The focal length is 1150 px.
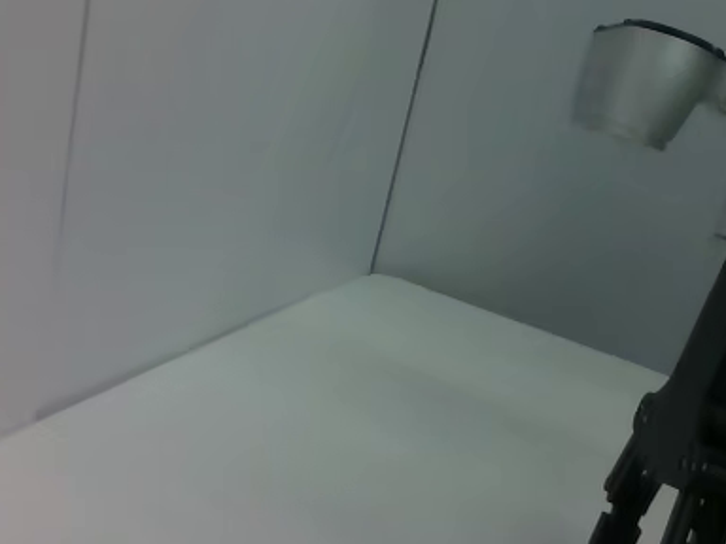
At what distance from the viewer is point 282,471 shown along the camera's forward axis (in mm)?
607

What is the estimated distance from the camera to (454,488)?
62.7 centimetres

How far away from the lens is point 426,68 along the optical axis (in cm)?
90.7

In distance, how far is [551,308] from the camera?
927mm

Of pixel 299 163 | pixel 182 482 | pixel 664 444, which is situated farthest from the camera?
pixel 299 163

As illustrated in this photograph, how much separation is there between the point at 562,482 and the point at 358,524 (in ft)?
0.470

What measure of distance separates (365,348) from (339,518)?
220 mm

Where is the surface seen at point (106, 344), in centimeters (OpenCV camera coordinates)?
(-14.0, 4.0, 63.0)

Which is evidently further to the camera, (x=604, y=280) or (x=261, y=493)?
(x=604, y=280)

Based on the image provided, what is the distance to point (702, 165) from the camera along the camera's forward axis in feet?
2.839

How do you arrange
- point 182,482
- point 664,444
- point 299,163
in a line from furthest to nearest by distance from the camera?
point 299,163, point 182,482, point 664,444

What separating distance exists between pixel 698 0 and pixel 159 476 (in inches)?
20.75

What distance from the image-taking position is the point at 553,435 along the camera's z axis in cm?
71.3

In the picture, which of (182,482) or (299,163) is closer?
(182,482)

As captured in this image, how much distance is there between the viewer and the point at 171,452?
0.603 m

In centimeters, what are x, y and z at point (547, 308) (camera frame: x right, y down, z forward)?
(14.8, 3.0, 92.8)

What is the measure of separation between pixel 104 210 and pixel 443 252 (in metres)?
0.403

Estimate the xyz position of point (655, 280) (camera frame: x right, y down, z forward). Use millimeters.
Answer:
(226, 7, 896)

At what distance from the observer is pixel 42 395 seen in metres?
0.595

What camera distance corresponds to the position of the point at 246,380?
699 millimetres

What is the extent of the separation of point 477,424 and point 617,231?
25.9 cm

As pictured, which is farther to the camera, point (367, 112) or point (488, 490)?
point (367, 112)

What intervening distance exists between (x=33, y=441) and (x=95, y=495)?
0.055 meters
